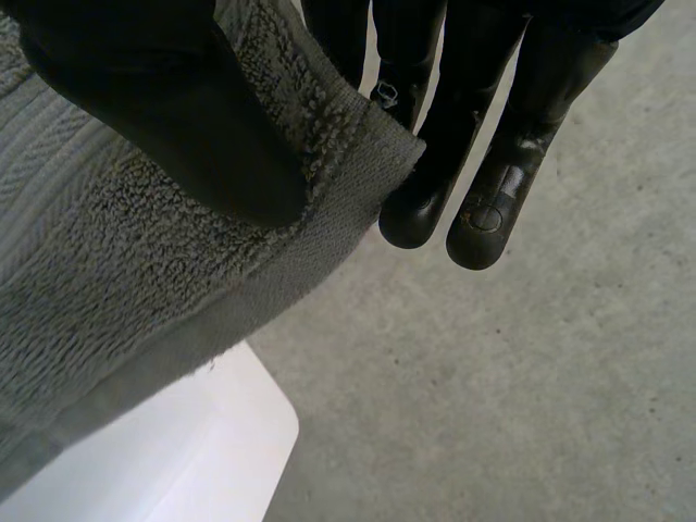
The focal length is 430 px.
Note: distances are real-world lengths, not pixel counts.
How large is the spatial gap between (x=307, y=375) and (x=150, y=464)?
0.343 meters

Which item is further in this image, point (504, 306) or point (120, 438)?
point (504, 306)

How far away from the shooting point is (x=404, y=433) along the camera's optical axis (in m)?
0.767

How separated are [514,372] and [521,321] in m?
0.090

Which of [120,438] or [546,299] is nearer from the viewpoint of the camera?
[120,438]

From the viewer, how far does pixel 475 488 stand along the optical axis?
2.512ft

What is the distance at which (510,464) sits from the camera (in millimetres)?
746

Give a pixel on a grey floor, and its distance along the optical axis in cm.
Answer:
(521, 370), 71.2 cm

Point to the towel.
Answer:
(326, 184)

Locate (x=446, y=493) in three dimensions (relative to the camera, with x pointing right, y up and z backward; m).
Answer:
(0.186, -0.430, -0.776)

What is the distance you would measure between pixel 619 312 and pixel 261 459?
0.593m

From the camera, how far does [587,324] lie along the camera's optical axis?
2.230ft

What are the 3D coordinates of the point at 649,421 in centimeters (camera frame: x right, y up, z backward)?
(49.7, -26.7, -69.0)

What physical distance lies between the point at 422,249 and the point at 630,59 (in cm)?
39.9

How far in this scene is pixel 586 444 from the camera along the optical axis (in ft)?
2.348

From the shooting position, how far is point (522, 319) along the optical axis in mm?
695

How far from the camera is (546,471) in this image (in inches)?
29.02

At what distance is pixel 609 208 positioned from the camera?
2.108 ft
